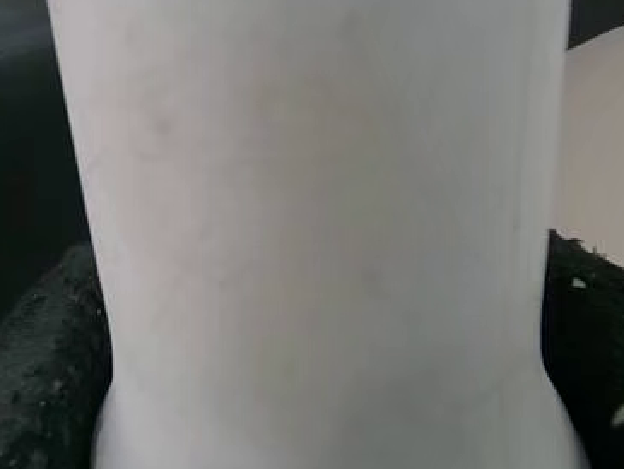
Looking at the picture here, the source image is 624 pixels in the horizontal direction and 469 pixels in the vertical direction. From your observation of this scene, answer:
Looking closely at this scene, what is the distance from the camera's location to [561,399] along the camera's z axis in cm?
7.4

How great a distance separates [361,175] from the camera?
0.180 ft

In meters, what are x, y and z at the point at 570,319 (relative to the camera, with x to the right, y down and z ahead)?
(0.026, 0.009, 0.074)

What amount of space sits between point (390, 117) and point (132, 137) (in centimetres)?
2.1

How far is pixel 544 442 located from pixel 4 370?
0.050 metres

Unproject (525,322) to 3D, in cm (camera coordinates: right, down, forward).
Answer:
(1.9, 0.8, 6.4)

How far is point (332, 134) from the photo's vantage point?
0.054 meters

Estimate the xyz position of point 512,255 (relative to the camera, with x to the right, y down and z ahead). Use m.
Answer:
(0.017, 0.002, 0.060)

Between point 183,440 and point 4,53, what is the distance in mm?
201

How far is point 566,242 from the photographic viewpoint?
0.082 m

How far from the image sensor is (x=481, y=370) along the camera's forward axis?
0.195 feet

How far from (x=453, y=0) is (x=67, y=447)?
0.051 meters

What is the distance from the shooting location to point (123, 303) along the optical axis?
0.060m

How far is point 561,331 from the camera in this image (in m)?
0.075

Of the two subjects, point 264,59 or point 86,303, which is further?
point 86,303

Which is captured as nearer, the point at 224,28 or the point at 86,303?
the point at 224,28

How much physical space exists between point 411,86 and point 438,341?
0.020 meters

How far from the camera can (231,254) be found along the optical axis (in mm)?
55

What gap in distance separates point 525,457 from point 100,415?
40 millimetres

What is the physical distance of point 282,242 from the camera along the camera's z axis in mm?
54
